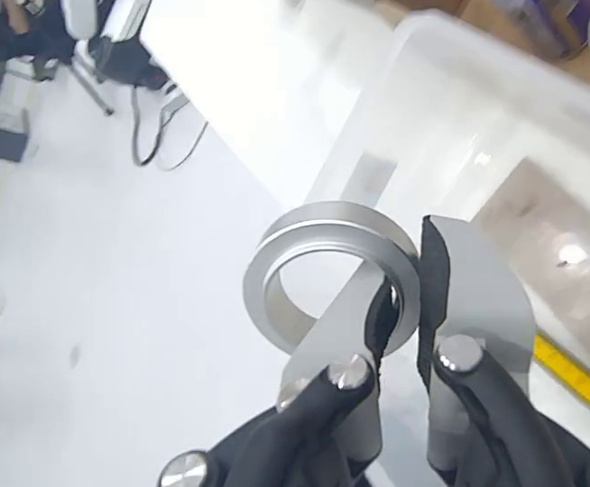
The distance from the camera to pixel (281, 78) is 0.49 meters.
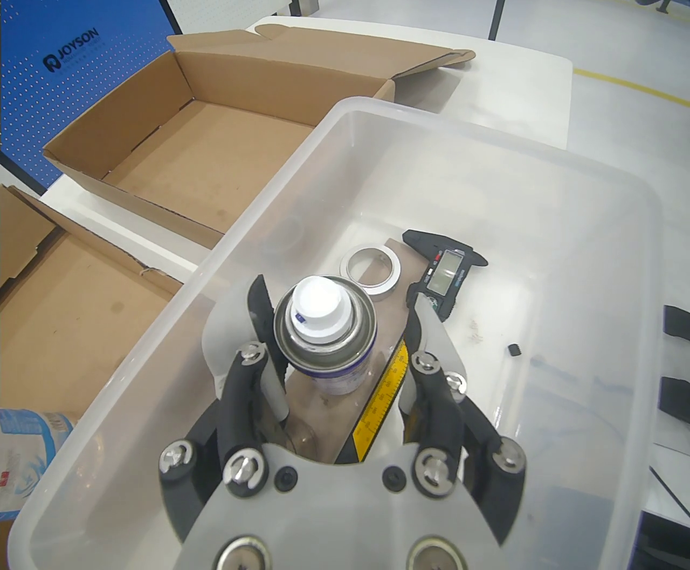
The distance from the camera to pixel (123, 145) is 0.32 meters.
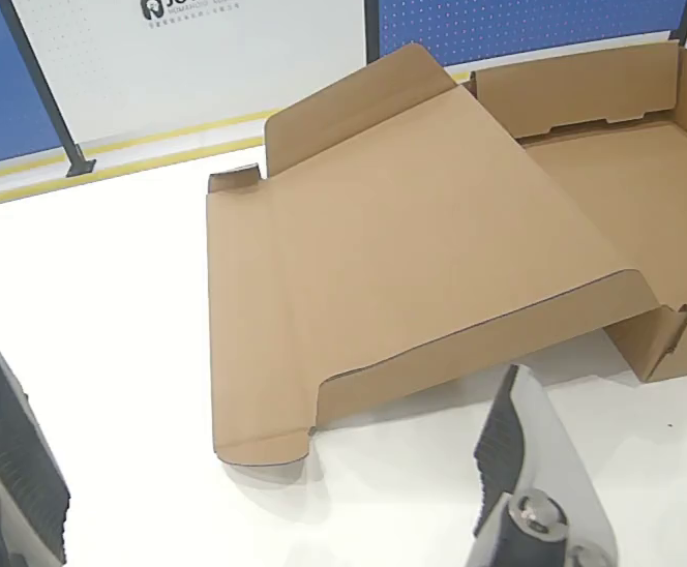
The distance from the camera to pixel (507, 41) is 2.50 meters.
